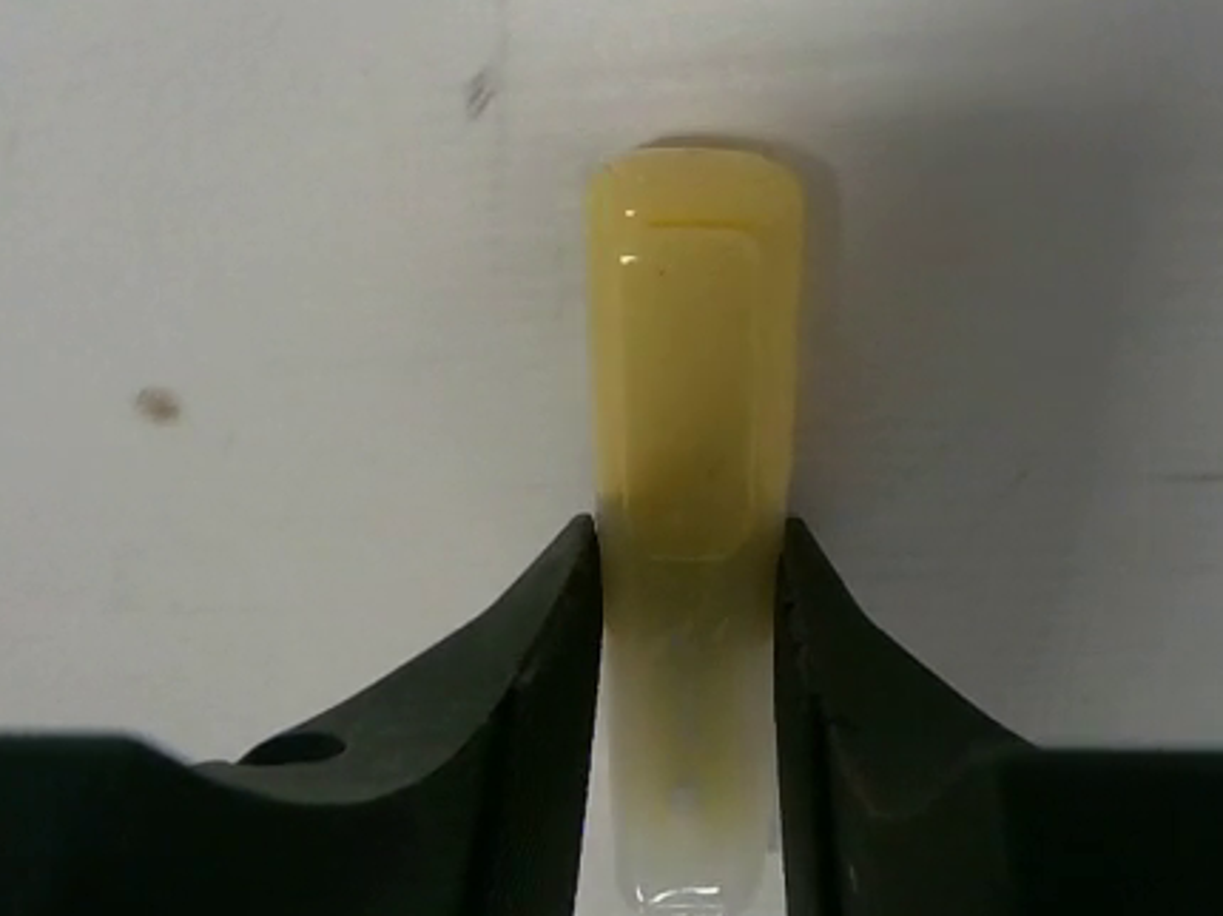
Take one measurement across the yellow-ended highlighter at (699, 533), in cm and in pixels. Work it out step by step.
True size ≈ 2.2 cm
Edges: (601, 533), (780, 533)
Size in pixels = 780 - 601 = 179 px
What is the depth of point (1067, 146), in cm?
11.3
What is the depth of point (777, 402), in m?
0.127
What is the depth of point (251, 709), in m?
0.189
